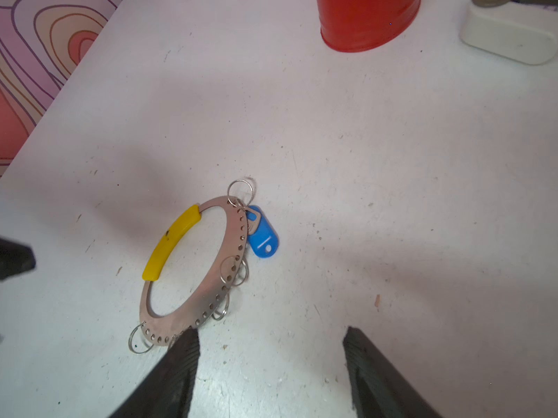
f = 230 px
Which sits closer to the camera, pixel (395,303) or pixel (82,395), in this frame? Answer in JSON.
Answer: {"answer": "pixel (395,303)"}
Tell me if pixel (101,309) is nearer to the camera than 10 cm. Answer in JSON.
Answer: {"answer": false}
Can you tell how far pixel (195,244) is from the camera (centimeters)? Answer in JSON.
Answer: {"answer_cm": 21.6}
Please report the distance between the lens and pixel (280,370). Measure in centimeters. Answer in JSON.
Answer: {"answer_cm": 15.6}
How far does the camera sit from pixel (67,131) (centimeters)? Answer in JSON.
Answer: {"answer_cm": 39.9}
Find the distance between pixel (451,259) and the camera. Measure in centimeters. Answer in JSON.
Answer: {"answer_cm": 14.6}
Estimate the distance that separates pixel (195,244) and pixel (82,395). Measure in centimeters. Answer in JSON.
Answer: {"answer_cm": 15.9}
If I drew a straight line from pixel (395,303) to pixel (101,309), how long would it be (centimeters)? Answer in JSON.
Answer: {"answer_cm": 26.7}
